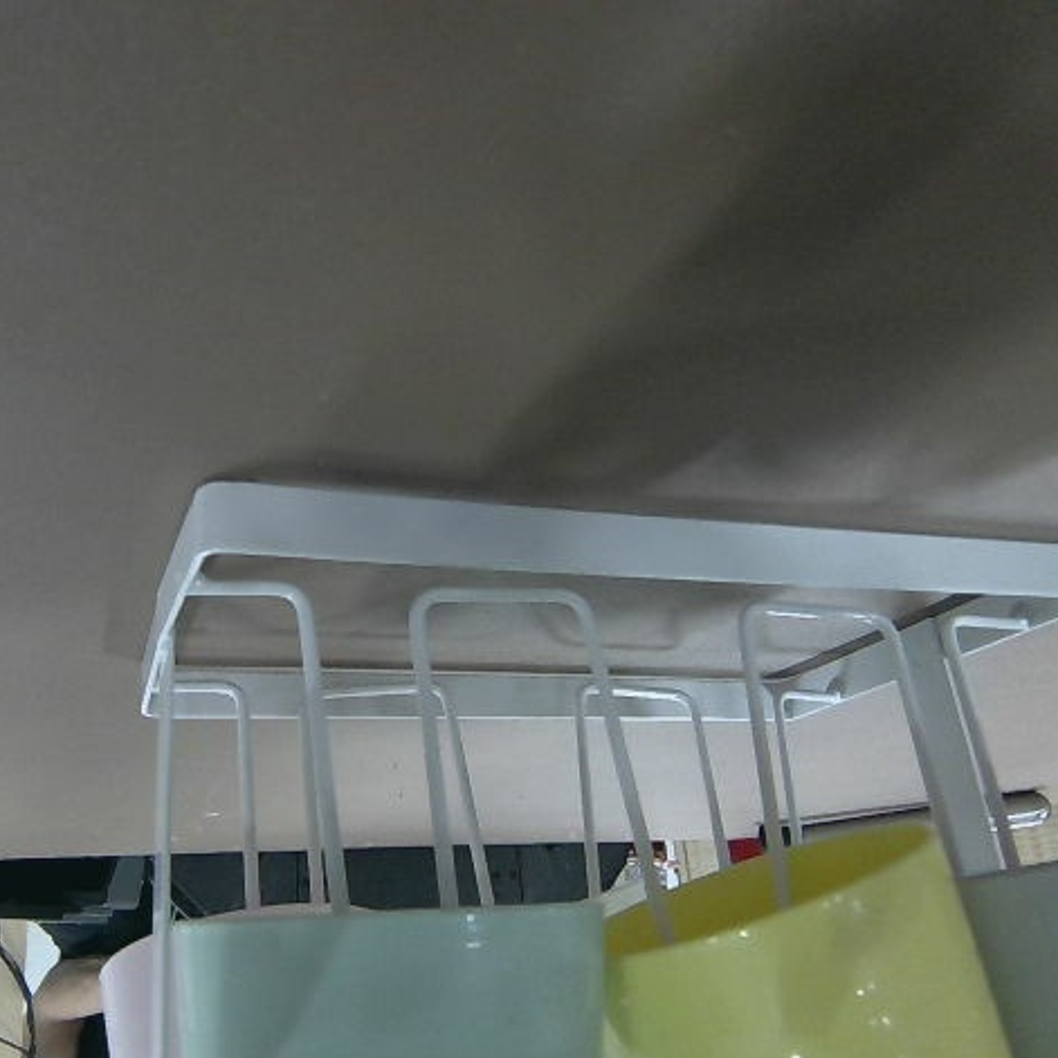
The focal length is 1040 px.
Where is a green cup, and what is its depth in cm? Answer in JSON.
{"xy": [400, 998], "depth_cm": 15.0}
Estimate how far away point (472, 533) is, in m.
0.211
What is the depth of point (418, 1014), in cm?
15.0
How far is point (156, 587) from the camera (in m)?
0.249
